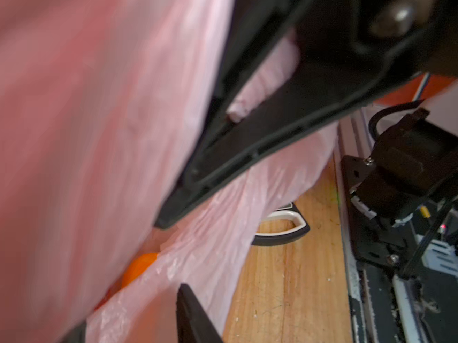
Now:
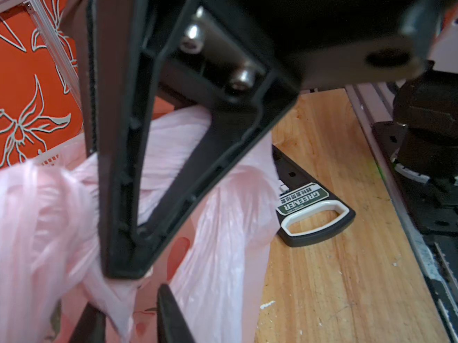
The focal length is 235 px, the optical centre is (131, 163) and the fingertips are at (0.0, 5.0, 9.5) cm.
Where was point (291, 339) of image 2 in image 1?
[228, 323]
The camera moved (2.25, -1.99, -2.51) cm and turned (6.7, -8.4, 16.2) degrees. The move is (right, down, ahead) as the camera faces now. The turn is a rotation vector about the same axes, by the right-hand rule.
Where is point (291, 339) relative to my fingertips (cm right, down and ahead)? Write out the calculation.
In image 1: (228, 323)
Lens distortion: small, but non-square pixels can throw off triangulation
Depth by eye ≈ 25.5 cm
Right of the camera ≈ 17.4 cm
Down from the camera ≈ 17.9 cm
Offset = (right, down, depth) − fingertips = (17.4, 17.9, 25.5) − (0.0, 5.0, 9.5) = (17.4, 12.9, 16.0) cm
Would closing now pinch that exact spot? no
